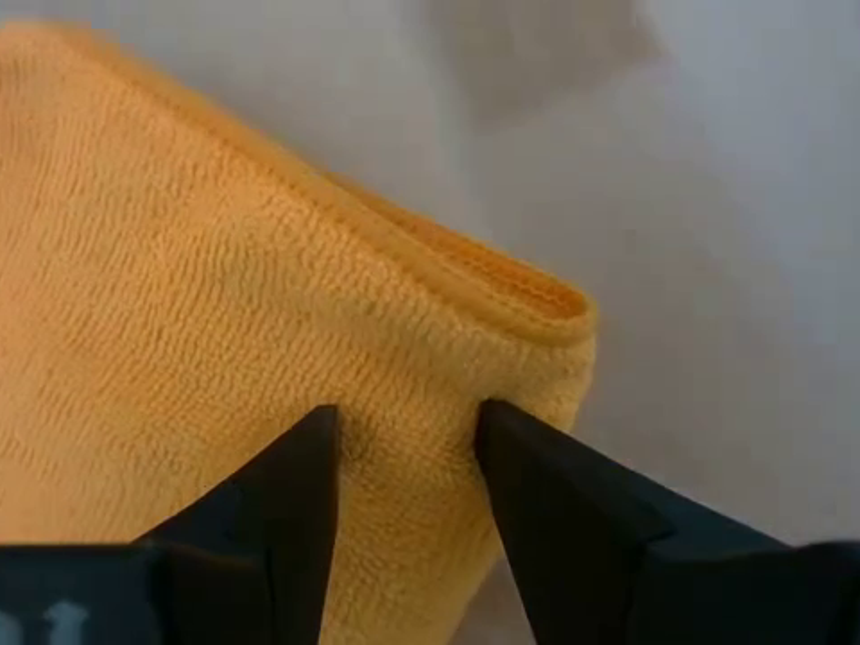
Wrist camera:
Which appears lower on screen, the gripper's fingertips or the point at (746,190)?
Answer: the gripper's fingertips
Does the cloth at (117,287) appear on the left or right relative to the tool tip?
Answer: left
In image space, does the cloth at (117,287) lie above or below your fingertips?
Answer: above
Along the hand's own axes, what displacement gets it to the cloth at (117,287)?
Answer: 5.7 cm to the left, 2.4 cm up and 1.3 cm forward
